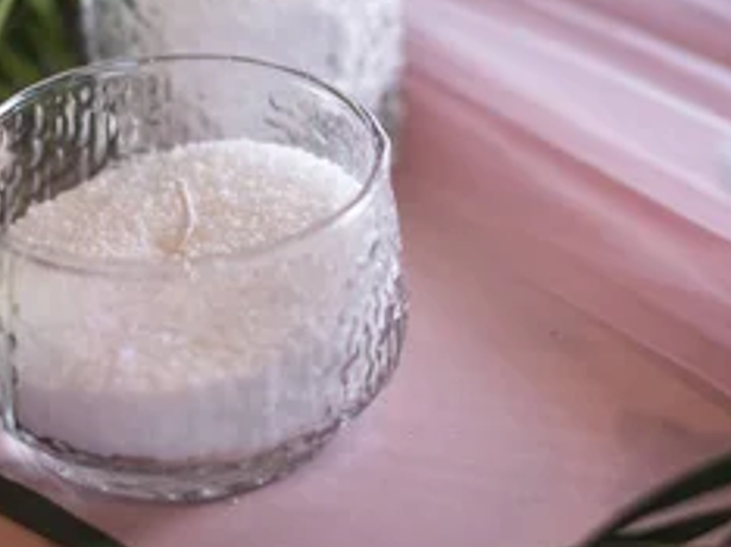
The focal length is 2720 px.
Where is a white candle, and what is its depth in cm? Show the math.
Position in the image: (188, 304)
Endpoints: (17, 382), (360, 232)
Span in pixels = √((360 − 17)² + (382 − 232)²) = 374 px
Physical span ≈ 7.7 cm
Depth = focal length × physical span / span in pixels = 2720 × 7.7 / 374 = 56.0 cm
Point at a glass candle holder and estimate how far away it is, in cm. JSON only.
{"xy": [179, 273], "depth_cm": 54.8}
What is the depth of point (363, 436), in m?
0.600
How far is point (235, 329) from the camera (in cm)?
56.0
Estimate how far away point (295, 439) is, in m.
0.575
